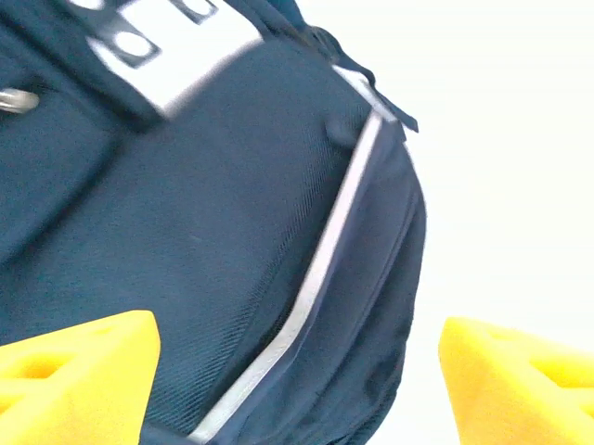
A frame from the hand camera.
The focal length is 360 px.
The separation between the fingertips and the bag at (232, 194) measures 5 in.
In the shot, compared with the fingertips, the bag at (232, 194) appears higher.
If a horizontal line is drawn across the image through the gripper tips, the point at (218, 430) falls below it.
